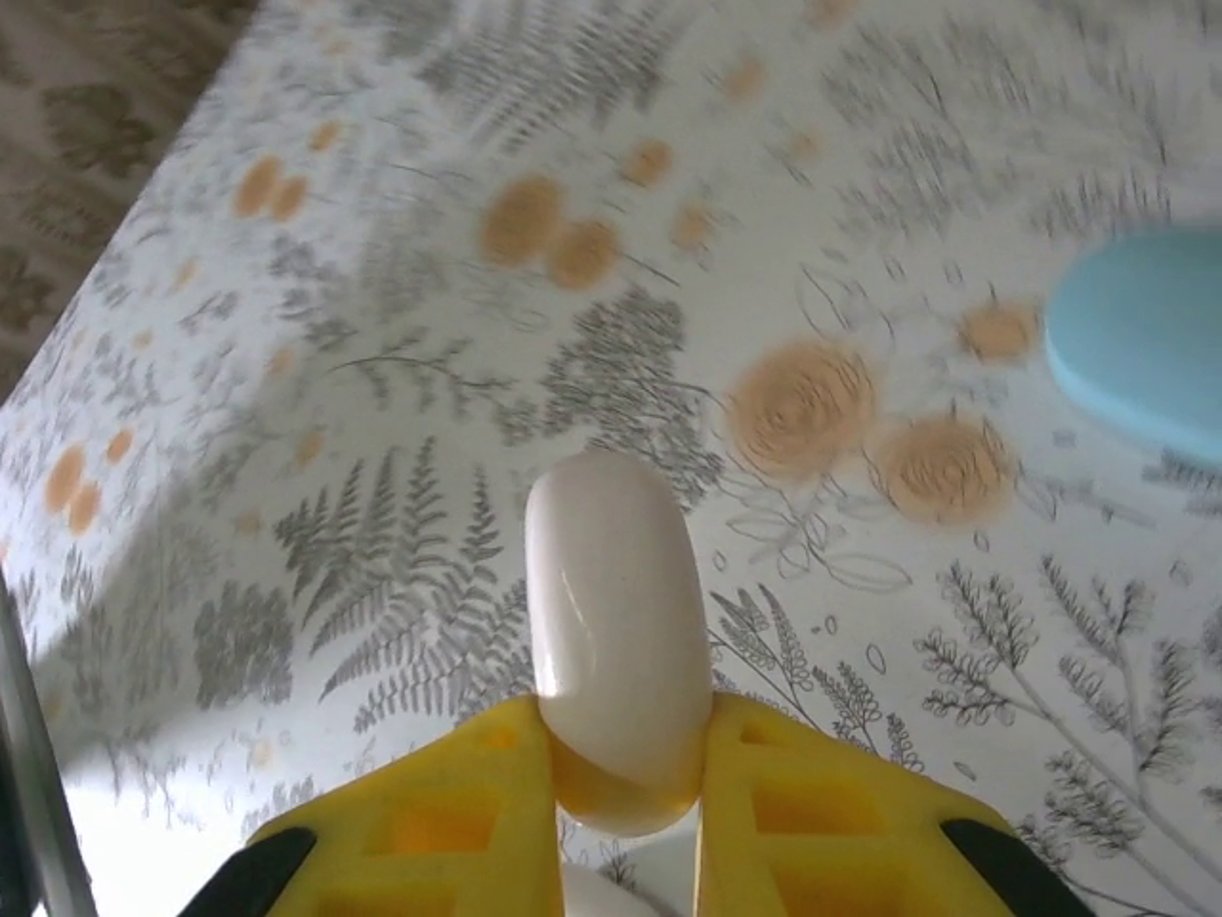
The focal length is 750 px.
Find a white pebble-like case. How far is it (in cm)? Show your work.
Pixel: (611, 591)
Edges: (603, 450), (636, 835)
Size in pixels = sqrt((636 - 603)^2 + (835 - 450)^2) = 386 px
Real size: about 4.5 cm
Depth = focal length * real size / size in pixels = 750 * 4.5 / 386 = 8.7 cm
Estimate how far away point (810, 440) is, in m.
0.203
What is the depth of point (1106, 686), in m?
0.153
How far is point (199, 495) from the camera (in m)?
0.350
